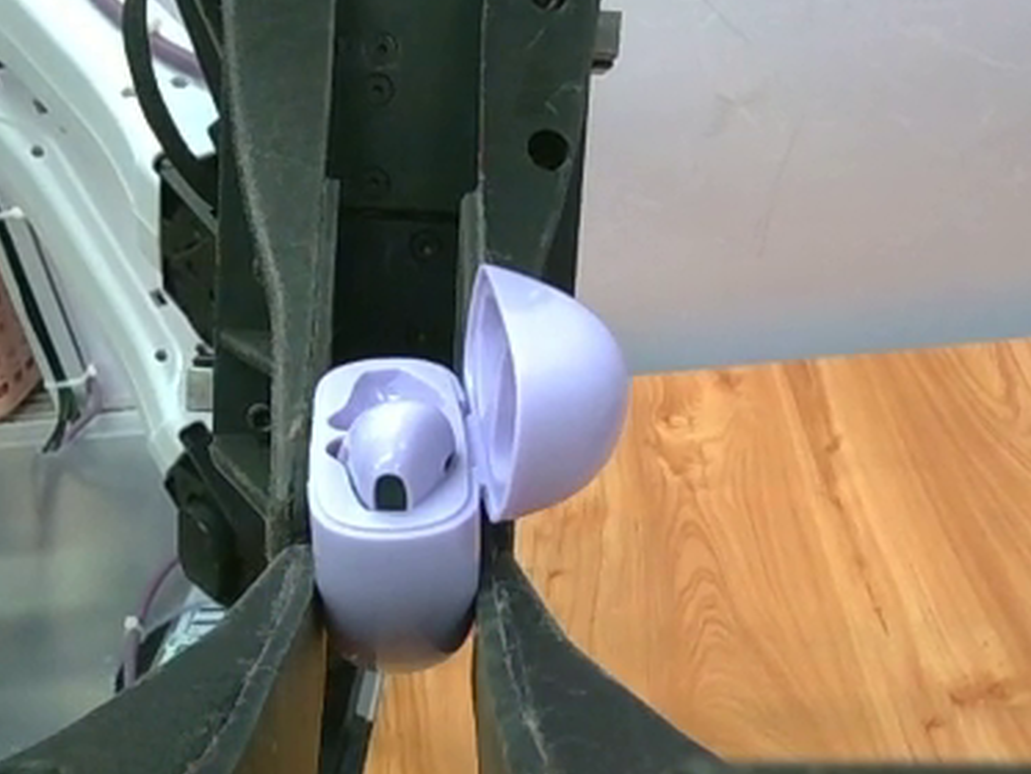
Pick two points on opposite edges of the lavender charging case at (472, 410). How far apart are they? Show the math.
Physical size ~ 4.6 cm
Opposite edges: (322, 599), (565, 294)
Size in the image = sqrt((565 - 322)**2 + (599 - 294)**2) = 390 px
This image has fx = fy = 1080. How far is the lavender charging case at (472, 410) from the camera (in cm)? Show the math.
Distance from the camera = focal length * physical size / size in the image = 1080 * 4.6 / 390 = 12.7 cm
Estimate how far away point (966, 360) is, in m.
0.721
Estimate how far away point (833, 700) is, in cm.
49.3
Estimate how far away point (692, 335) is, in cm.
79.1
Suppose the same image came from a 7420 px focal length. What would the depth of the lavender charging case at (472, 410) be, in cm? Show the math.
Distance from the camera = focal length * physical size / size in the image = 7420 * 4.6 / 390 = 87.5 cm
